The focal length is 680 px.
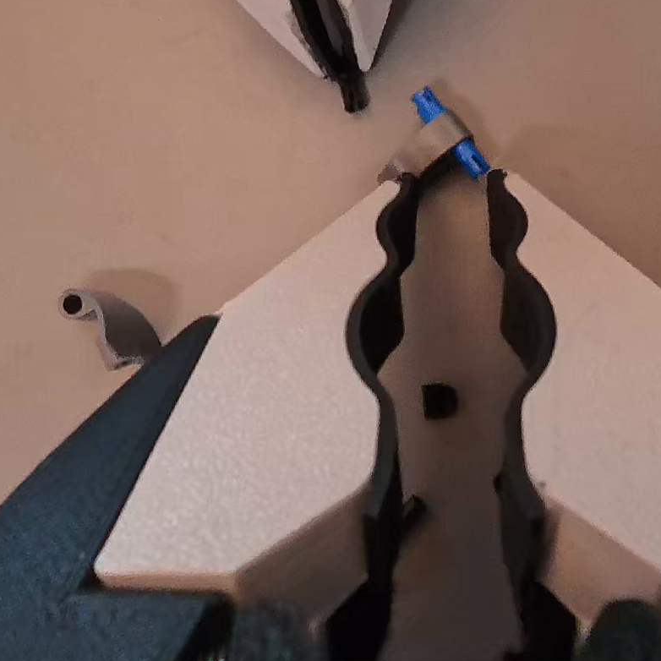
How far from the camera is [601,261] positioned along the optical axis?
98mm

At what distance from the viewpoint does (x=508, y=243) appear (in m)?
0.117

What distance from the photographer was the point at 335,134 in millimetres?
167

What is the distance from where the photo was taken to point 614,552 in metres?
0.064

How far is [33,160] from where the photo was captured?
0.615 feet

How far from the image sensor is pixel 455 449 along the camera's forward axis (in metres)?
0.158

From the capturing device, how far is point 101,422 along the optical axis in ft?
0.283

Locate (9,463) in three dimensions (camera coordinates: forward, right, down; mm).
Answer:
(186, -74, 30)

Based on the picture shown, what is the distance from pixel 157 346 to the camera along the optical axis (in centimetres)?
17.6

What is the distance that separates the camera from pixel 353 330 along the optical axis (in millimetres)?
93
